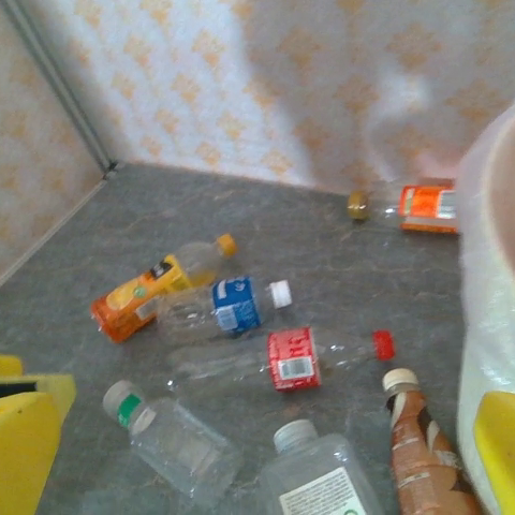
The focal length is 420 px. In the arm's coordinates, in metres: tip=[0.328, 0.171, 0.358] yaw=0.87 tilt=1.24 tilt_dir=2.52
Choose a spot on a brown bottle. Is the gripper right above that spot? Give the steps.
Brown bottle: at (422, 445)
Going straight down, the gripper lands: below the image
Offset right in the image: about 0.068 m
Offset up in the image: about 0.089 m
Image right, in the arm's axes = (cos(yaw), sin(yaw)) = (cos(0.87), sin(0.87)) = (0.645, 0.764)
Image up, in the arm's axes = (-sin(yaw), cos(yaw)) = (-0.764, 0.645)
Move = offset right * image right + offset up * image up = 0.068 * (0.645, 0.764) + 0.089 * (-0.764, 0.645) = (-0.024, 0.109) m
New position = tip + move = (0.328, 0.171) + (-0.024, 0.109) = (0.304, 0.280) m
Distance to move = sqrt((-0.024)^2 + 0.109^2) = 0.112 m
Lined up (within 0.02 m)? 0.112 >= 0.02, so no
